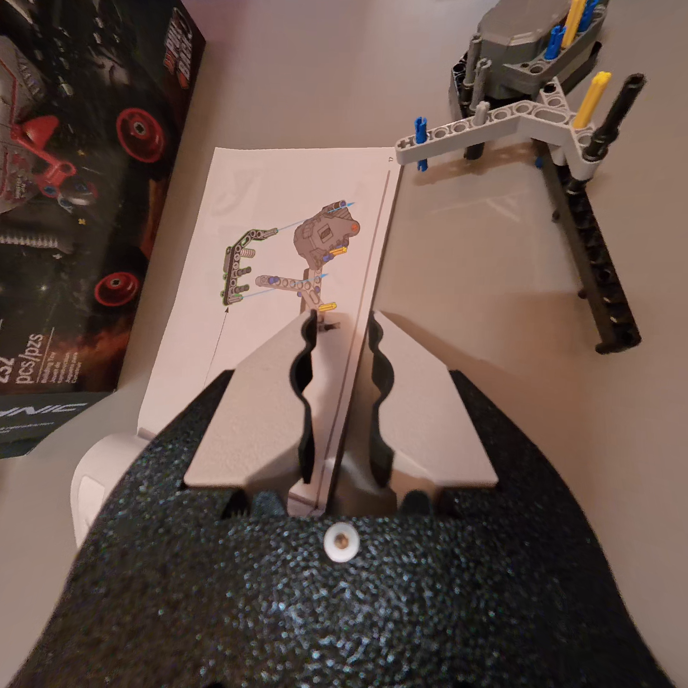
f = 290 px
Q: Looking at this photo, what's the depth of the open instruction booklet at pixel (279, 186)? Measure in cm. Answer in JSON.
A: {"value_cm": 18}
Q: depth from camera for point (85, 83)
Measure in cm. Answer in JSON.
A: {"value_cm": 15}
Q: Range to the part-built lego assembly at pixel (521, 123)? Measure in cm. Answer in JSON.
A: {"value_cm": 12}
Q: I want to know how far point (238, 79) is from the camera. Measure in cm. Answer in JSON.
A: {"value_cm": 20}
